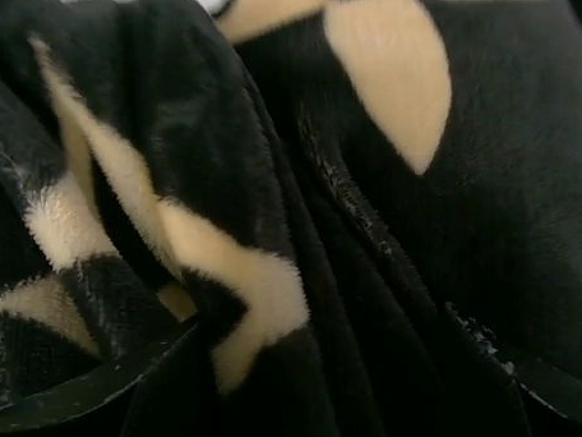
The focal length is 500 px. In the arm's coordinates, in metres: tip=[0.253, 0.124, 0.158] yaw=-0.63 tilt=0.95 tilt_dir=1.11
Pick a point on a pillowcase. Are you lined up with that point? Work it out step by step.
Pillowcase: pixel (356, 226)
Going straight down, the gripper lands at: (330, 312)
Gap right in the picture ≈ 0.011 m
Gap up in the picture ≈ 0.024 m
Picture right, in the arm's axes = (cos(yaw), sin(yaw)) = (cos(-0.63), sin(-0.63)) = (0.808, -0.589)
Picture up, in the arm's axes = (-sin(yaw), cos(yaw)) = (0.589, 0.808)
Move = gap right × picture right + gap up × picture up = 0.011 × (0.808, -0.589) + 0.024 × (0.589, 0.808) = (0.023, 0.013) m
Goal = tip + move = (0.253, 0.124) + (0.023, 0.013) = (0.276, 0.137) m
Distance to move = √(0.023² + 0.013²) = 0.026 m
Lined up (within 0.02 m)? 0.026 ≥ 0.02, so no
